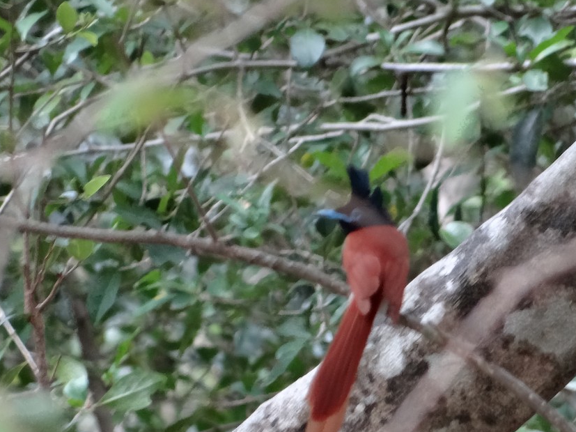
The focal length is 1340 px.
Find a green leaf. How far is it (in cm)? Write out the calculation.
Location: (132, 391)
Opposite edges: (103, 405), (163, 376)
Size in pixels = √((163 − 103)² + (405 − 376)²) = 67 px
True size ≈ 4.5 cm
Depth = focal length × true size / size in pixels = 1340 × 4.5 / 67 = 90.0 cm
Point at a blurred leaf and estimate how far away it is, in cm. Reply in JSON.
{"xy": [19, 423], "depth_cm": 72.0}
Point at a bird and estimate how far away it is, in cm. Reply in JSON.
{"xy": [368, 294], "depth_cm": 77.6}
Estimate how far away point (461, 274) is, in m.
0.85
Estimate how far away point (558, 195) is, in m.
0.85
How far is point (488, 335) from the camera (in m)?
0.83
